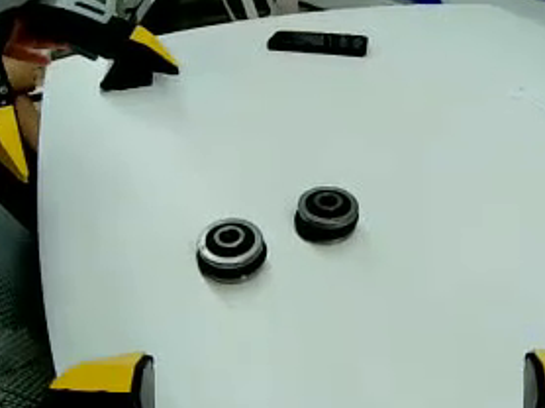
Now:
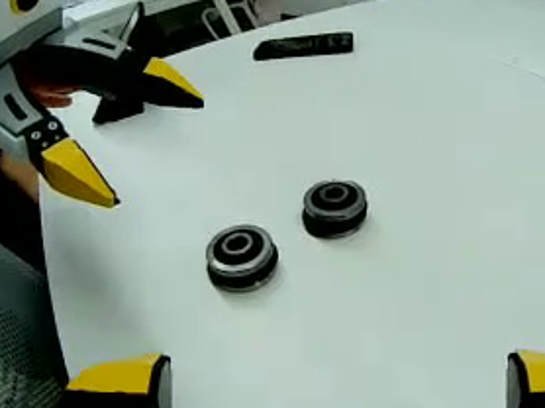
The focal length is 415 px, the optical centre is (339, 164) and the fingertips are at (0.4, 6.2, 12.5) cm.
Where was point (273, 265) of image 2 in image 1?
[261, 261]
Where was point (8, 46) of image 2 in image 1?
[2, 0]
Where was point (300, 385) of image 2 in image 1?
[277, 384]
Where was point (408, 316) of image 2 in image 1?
[386, 331]
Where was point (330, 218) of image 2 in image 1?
[322, 225]
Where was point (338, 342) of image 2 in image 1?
[316, 347]
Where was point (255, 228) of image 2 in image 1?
[248, 223]
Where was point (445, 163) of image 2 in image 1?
[440, 185]
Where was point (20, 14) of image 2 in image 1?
out of view
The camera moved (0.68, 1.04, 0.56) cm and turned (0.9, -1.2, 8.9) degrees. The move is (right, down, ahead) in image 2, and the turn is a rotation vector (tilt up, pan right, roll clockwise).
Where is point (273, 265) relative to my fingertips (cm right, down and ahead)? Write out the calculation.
In image 1: (261, 261)
Lens distortion: too large to triangulate
Estimated depth ≈ 23.7 cm
Right of the camera ≈ -3.9 cm
Down from the camera ≈ 5.9 cm
Offset = (right, down, depth) - fingertips = (-3.9, 5.9, 23.7) - (0.4, 6.2, 12.5) = (-4.3, -0.3, 11.2) cm
Is that point where the fingertips would close? no
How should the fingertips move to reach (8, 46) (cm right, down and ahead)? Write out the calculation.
In image 1: (2, 0)
Lens distortion: too large to triangulate
Estimated depth ≈ 18.8 cm
Right of the camera ≈ -20.4 cm
Down from the camera ≈ -7.3 cm
Offset = (right, down, depth) - fingertips = (-20.4, -7.3, 18.8) - (0.4, 6.2, 12.5) = (-20.8, -13.5, 6.3) cm
Is that point where the fingertips would close? no
